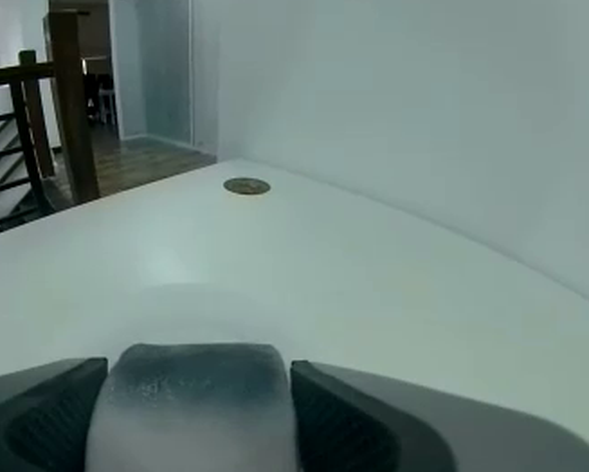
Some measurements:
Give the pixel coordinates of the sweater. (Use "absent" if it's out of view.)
absent
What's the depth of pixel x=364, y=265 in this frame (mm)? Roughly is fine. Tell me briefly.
Estimated at 259mm.
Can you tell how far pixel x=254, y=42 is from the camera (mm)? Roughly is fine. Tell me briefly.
It's 383mm away.
